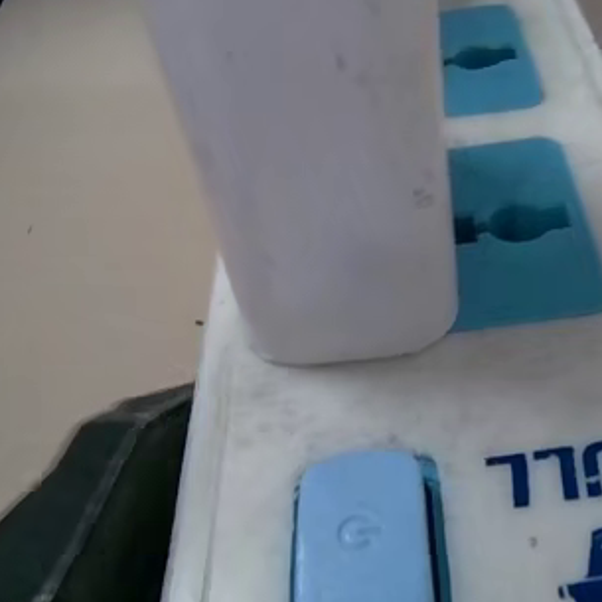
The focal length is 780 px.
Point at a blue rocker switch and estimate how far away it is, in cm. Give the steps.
Position in the image: (364, 563)
Edge pixels: (295, 559), (433, 559)
Apparent size = 433 - 295 = 138 px
True size ≈ 1.1 cm
Depth = focal length · true size / apparent size = 780 · 1.1 / 138 = 6.2 cm
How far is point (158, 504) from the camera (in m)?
0.076
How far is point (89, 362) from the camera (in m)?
0.135
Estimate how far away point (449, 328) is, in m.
0.081
